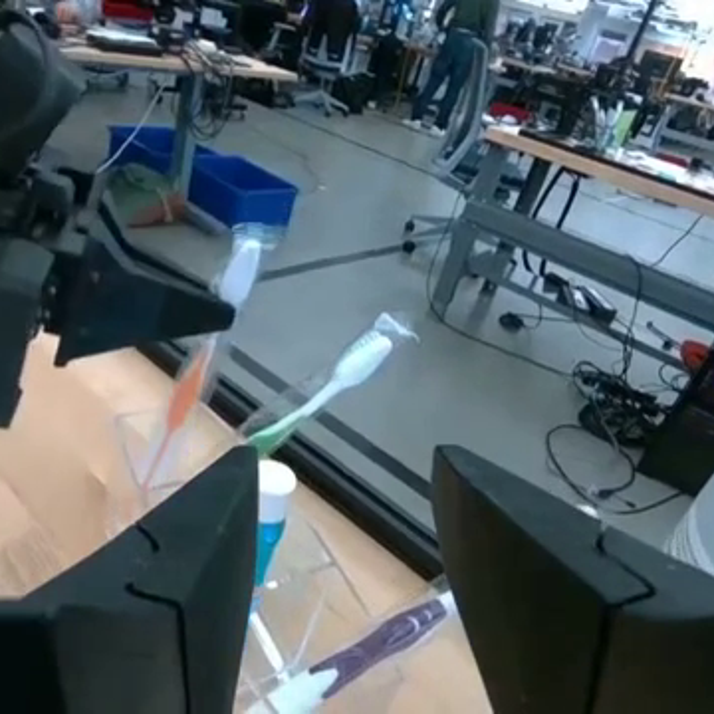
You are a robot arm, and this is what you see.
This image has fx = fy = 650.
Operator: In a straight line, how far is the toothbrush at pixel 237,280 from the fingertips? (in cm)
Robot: ~21.0 cm.
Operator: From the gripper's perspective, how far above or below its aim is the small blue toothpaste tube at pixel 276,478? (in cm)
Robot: Down by 9.8 cm.
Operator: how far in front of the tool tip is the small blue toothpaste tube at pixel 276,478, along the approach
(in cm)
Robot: ~16.0 cm.
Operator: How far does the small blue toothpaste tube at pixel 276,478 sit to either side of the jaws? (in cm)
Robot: Left by 1.4 cm.
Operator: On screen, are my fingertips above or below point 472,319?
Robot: Below.
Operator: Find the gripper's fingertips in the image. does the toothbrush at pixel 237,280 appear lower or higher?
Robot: Higher.
